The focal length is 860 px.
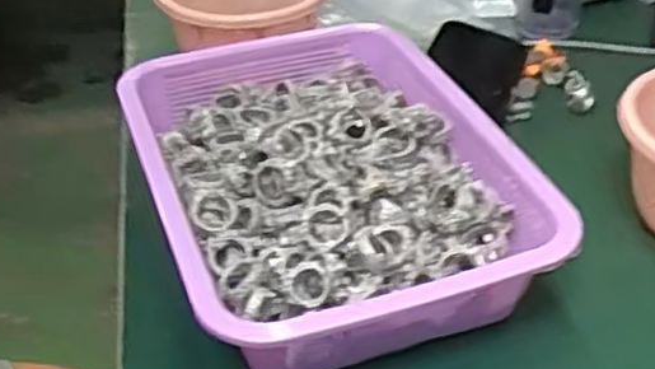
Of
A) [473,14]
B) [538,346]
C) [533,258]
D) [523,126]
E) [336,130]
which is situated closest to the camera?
[533,258]

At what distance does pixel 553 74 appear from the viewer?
30.20 inches

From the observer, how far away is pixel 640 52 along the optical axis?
792 millimetres

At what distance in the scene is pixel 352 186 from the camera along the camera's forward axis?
0.530m

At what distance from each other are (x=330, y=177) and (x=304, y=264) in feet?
0.245

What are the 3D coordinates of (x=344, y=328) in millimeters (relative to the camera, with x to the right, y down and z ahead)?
(8, 74, 437)

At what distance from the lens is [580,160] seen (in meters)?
0.672

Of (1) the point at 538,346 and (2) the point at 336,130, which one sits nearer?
(1) the point at 538,346

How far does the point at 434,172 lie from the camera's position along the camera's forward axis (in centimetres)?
54.2

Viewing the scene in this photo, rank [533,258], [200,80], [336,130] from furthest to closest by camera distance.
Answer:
[200,80] → [336,130] → [533,258]

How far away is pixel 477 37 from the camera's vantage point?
2.625ft

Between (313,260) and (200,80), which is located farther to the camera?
(200,80)

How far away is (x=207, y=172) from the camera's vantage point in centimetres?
55.2

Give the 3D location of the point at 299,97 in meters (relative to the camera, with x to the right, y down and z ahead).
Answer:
(-0.020, -0.064, 0.629)

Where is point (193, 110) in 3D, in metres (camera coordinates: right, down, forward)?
(-0.095, -0.053, 0.610)

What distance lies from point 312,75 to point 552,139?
21.1 centimetres

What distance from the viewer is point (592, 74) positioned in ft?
2.667

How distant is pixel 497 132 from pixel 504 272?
0.144 meters

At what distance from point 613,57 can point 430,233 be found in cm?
39.1

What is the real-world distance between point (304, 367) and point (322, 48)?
0.288 meters

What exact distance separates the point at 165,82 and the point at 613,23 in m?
0.482

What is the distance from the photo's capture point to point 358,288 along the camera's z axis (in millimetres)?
457

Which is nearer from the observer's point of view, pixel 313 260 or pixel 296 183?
pixel 313 260
